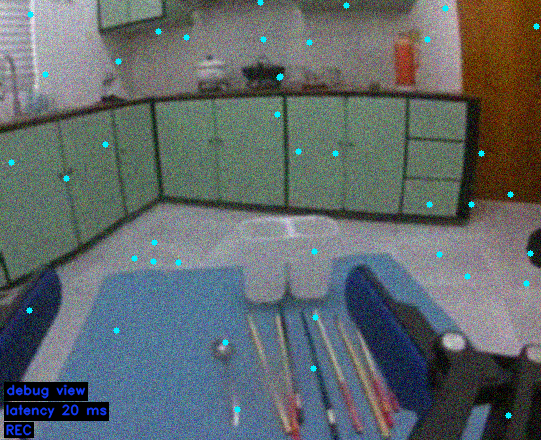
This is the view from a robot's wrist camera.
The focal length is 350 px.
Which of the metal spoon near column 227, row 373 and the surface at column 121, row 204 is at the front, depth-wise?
The metal spoon near column 227, row 373.

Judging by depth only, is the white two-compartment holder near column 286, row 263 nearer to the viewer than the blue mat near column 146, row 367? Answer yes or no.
No.

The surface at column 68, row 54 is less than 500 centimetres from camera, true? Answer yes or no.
Yes.

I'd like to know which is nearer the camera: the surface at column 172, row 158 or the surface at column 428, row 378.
The surface at column 428, row 378.

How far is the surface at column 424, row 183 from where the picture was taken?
193.7 centimetres.

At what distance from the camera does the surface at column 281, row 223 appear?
57.0 centimetres.

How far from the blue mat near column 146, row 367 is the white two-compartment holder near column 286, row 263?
26.7 centimetres.

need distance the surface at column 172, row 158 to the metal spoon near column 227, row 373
211.5 centimetres.

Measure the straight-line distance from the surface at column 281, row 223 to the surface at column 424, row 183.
166.2 centimetres.

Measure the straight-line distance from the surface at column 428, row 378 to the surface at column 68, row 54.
266.6 centimetres.

